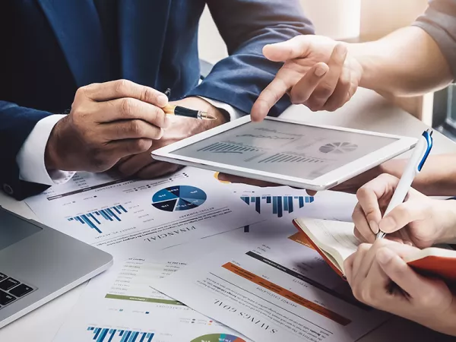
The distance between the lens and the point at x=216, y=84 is 105 centimetres.
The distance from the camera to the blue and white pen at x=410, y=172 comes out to 77 centimetres.
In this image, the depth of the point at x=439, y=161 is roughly 89 centimetres.
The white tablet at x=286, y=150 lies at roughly 85 centimetres from the camera.
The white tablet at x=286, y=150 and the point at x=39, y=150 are 29 centimetres apart.
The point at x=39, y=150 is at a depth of 95 centimetres.
